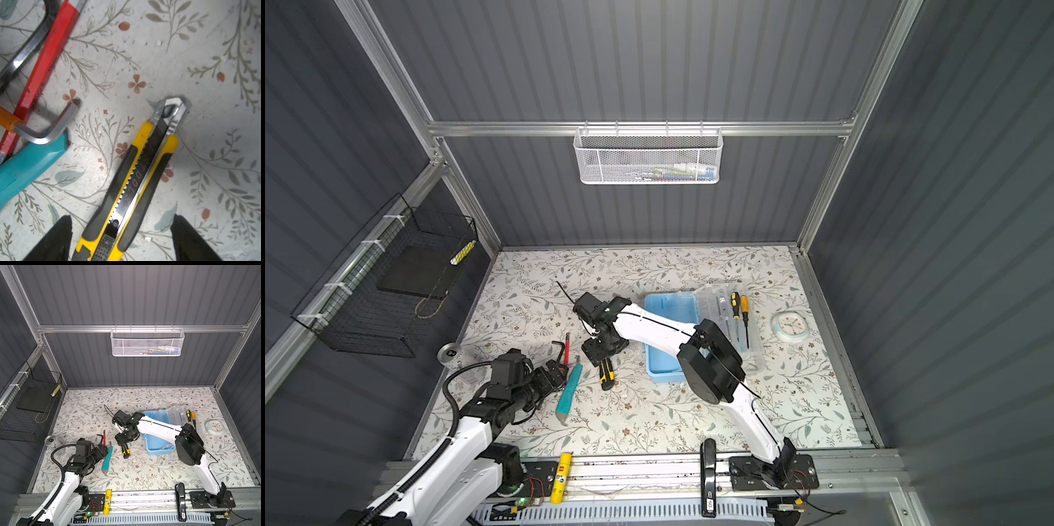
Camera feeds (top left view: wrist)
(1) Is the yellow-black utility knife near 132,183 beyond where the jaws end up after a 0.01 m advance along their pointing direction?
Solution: yes
